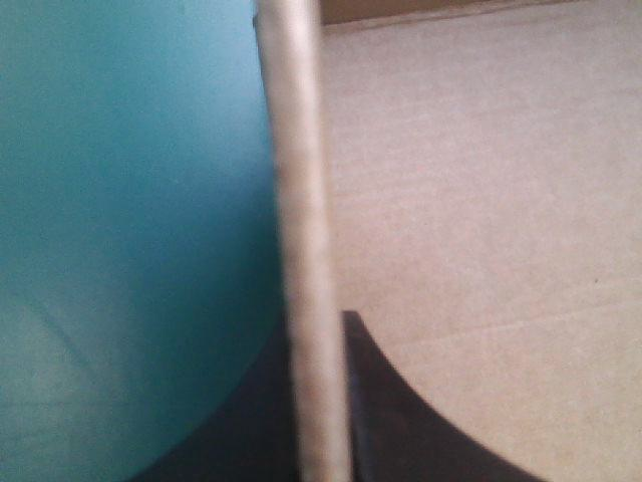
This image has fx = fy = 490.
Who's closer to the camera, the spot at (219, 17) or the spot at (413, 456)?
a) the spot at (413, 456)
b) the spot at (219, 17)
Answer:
a
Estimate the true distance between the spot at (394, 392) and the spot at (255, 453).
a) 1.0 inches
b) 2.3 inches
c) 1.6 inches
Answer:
a
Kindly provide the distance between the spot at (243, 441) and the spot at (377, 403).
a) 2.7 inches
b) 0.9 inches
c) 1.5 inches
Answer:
b
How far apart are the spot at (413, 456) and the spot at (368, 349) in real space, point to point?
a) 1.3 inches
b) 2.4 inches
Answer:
a
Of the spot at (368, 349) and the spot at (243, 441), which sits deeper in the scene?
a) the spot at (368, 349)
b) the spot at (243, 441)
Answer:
a
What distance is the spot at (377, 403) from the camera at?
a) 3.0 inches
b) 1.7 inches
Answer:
a
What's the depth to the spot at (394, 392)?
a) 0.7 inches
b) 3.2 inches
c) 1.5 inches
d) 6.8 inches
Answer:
b
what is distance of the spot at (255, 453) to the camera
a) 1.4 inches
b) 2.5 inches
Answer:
b
